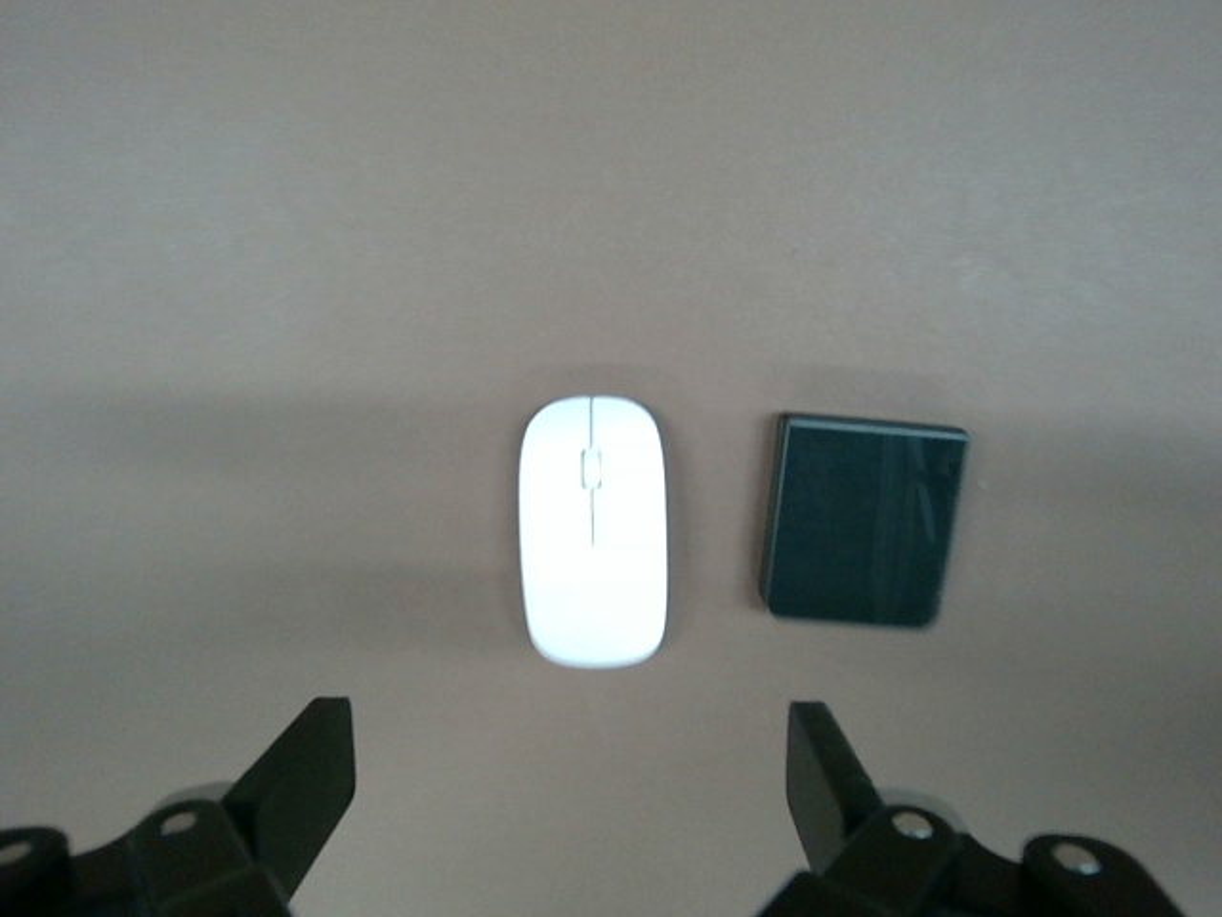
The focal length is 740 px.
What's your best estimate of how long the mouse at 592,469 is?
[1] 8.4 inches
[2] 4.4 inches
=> 2
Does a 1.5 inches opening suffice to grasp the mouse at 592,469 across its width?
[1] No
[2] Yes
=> 1
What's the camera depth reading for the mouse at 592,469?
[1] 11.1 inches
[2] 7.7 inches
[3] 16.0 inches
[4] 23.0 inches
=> 1
